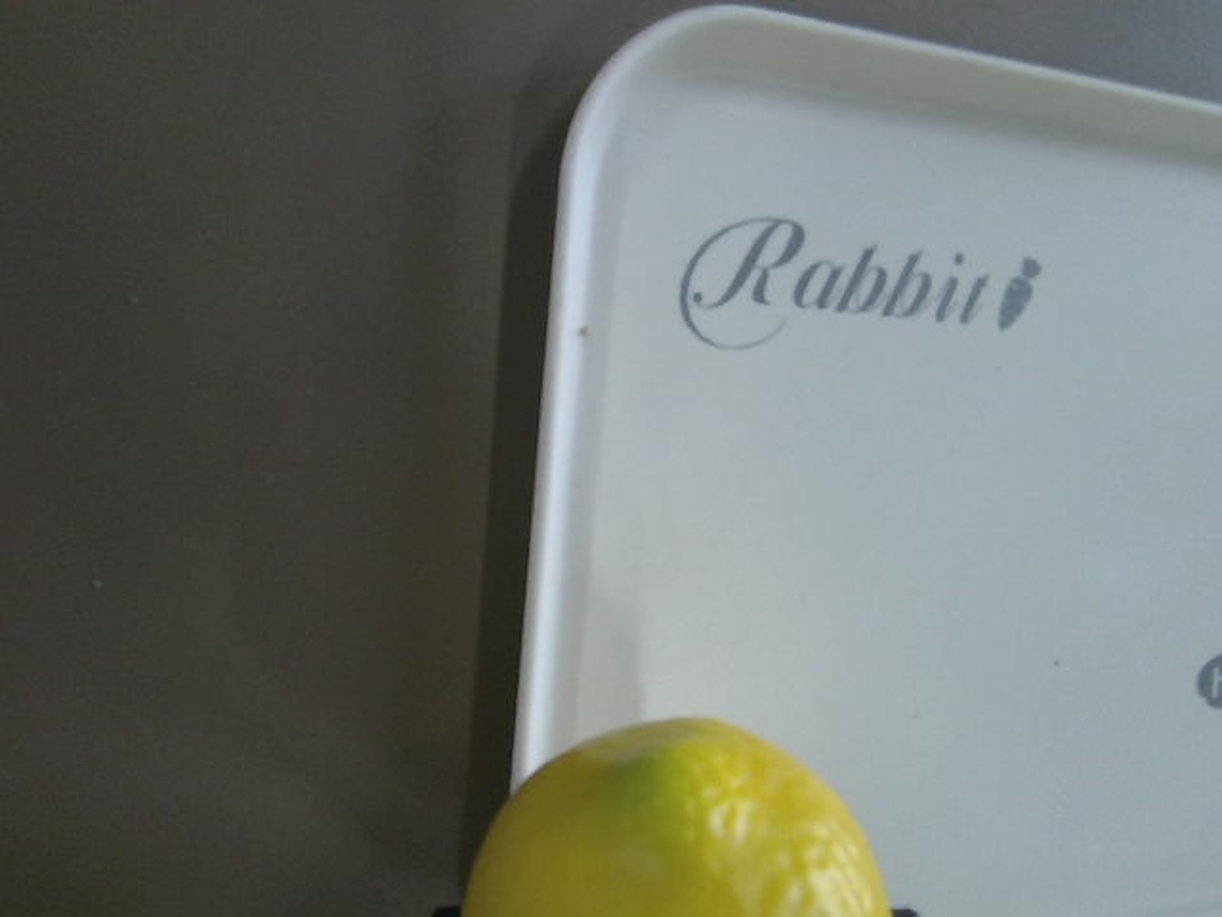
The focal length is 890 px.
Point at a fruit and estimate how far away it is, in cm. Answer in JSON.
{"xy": [690, 816], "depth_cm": 11.4}
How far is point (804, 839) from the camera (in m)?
0.12
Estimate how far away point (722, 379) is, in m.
0.18
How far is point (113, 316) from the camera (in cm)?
14.9
